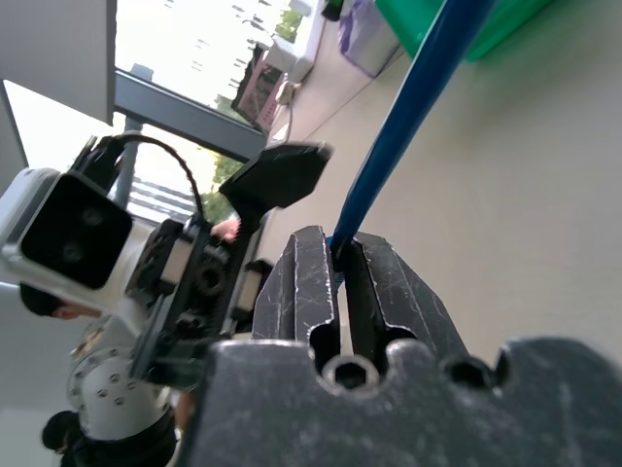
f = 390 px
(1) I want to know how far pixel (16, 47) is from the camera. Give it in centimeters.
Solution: 116.6 cm
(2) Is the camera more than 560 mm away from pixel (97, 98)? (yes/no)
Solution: yes
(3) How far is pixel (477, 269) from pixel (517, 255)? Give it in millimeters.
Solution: 24 mm
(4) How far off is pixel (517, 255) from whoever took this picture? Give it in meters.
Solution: 0.183 m
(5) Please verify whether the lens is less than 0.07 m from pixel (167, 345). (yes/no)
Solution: no
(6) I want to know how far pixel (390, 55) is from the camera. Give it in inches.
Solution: 15.3 in
